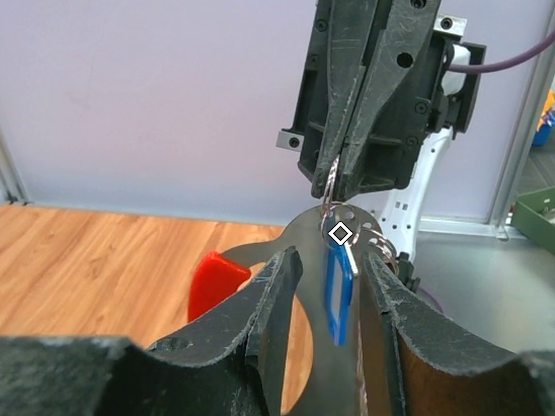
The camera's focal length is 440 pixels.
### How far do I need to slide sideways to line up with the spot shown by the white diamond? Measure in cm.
0.6 cm right.

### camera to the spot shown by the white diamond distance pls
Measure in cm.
About 16.0 cm.

